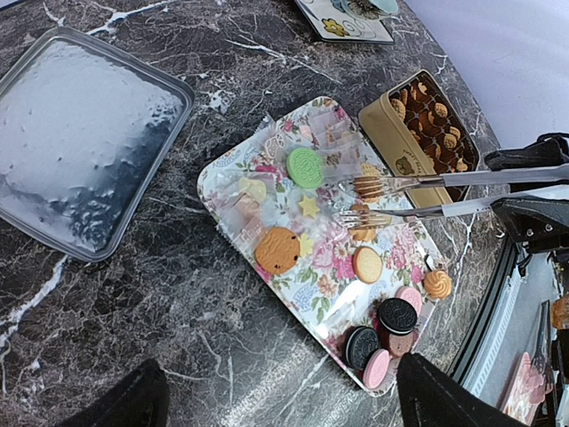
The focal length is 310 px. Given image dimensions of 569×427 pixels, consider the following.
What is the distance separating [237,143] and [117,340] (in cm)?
20.7

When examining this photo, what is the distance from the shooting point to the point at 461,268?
42.1cm

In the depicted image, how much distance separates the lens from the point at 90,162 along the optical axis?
218 mm

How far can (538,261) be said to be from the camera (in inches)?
25.26

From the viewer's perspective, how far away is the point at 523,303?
1.734ft

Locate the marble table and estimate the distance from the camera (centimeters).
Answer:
[178, 311], 22.7 centimeters

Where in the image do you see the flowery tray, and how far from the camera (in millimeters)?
[216, 182], 260 millimeters

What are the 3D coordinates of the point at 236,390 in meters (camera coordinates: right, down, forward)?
(-0.034, 0.150, 0.229)

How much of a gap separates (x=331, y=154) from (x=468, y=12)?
70.8 cm

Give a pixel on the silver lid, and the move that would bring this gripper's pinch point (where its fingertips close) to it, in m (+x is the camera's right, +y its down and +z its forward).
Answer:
(89,133), offset (-0.164, -0.123, 0.130)

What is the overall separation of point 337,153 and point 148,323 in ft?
0.839

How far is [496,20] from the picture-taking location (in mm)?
546

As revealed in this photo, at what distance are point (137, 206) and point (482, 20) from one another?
0.904 metres

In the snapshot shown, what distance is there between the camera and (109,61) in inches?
9.63

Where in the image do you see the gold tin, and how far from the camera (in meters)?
(384, 133), 0.363 meters

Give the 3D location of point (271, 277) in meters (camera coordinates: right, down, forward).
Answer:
(-0.005, 0.055, 0.265)

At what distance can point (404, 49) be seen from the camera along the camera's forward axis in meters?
0.527

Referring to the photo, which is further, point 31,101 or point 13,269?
point 31,101

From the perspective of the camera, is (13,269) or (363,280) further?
(363,280)

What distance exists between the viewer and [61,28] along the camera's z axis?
22.4cm

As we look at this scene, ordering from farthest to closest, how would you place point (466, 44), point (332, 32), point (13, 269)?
point (466, 44), point (332, 32), point (13, 269)
